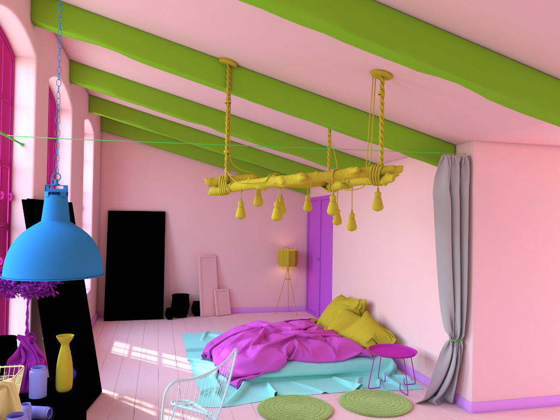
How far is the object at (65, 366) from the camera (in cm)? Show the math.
Edges: (65, 333), (63, 392)
Physical size ≈ 41.2 cm
Apparent size = √((65 − 63)² + (392 − 333)²) = 59 px
Focal length ≈ 480 px
Distance from the camera = focal length × physical size / apparent size = 480 × 41.2 / 59 = 335.2 cm
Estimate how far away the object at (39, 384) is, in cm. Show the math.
Edges: (38, 365), (37, 399)
Physical size ≈ 23.1 cm
Apparent size = √((38 − 37)² + (399 − 365)²) = 34 px
Distance from the camera = focal length × physical size / apparent size = 480 × 23.1 / 34 = 326.1 cm
